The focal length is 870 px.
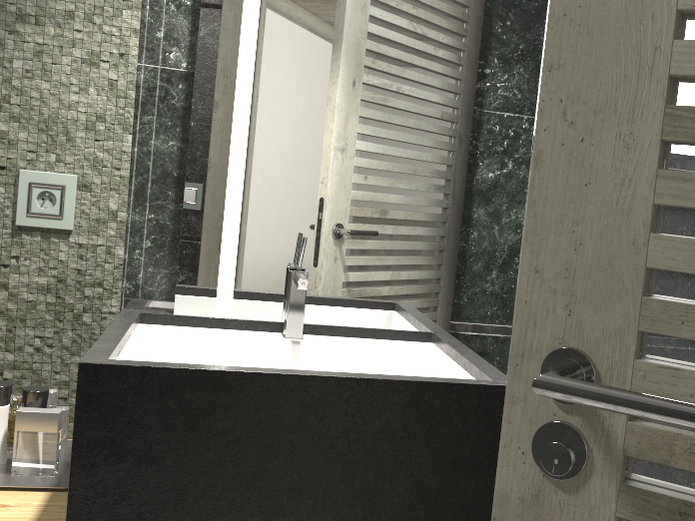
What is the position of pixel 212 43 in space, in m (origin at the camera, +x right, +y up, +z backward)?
(-0.31, 0.51, -2.08)

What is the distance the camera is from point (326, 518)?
163 centimetres

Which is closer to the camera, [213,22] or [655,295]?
[655,295]

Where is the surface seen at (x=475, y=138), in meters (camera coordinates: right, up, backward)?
(0.33, 0.32, -2.23)

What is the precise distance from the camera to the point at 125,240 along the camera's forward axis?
2148 mm

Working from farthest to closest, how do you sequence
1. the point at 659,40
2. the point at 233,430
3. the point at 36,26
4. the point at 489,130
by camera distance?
1. the point at 489,130
2. the point at 36,26
3. the point at 233,430
4. the point at 659,40

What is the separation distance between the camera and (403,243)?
86.0 inches

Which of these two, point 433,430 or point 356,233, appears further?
point 356,233

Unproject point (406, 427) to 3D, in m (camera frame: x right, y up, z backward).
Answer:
(0.11, -0.31, -1.64)

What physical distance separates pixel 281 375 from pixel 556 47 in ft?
2.87

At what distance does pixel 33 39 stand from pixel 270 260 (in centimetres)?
73

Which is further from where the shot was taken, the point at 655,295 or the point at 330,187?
the point at 330,187

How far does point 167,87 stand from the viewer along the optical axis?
213cm

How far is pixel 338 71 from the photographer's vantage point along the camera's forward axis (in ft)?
6.97

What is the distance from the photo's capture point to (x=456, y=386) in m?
1.64

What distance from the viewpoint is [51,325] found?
7.03ft

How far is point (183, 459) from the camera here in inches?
62.6

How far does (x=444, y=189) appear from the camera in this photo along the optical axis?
218cm

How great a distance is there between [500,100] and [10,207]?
3.96 ft

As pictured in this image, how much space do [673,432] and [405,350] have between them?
1247 millimetres

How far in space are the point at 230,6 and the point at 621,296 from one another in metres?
1.46

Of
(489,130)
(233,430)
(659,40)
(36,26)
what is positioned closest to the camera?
(659,40)

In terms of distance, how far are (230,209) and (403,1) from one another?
2.16 feet
